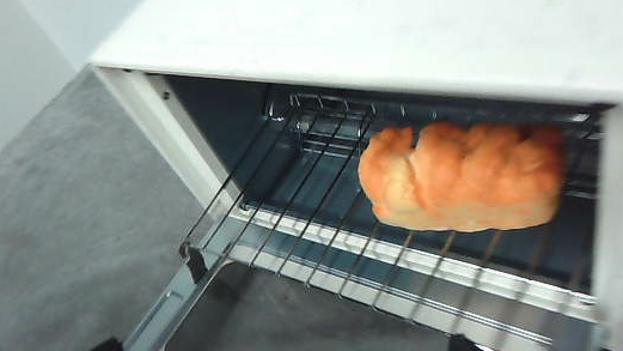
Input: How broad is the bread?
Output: About 57 millimeters.
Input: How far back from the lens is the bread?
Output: About 272 millimeters.
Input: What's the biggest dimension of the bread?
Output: About 107 millimeters.
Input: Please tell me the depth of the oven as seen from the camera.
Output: About 226 millimeters.
